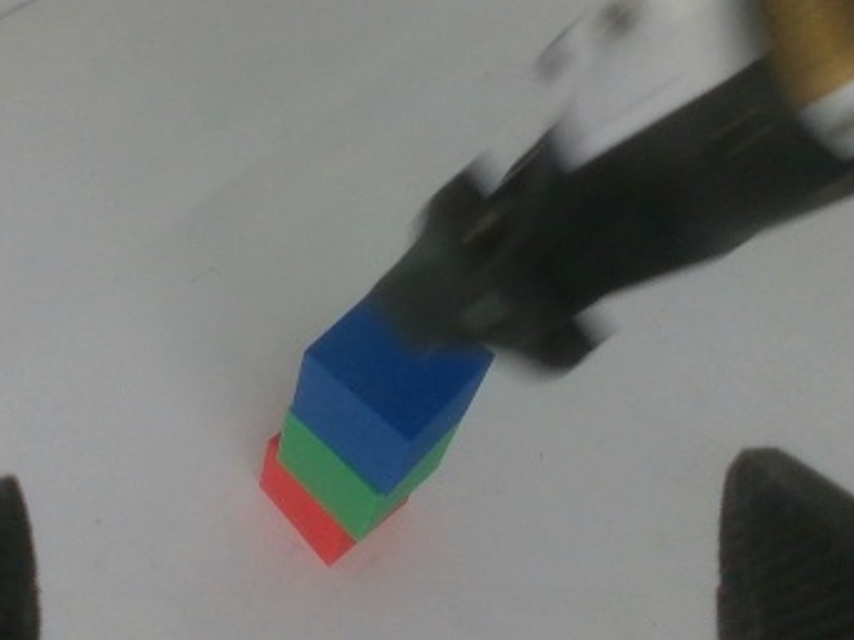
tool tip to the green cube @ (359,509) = 33 cm
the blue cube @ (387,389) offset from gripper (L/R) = Right 1 cm
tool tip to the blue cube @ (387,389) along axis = 25 cm
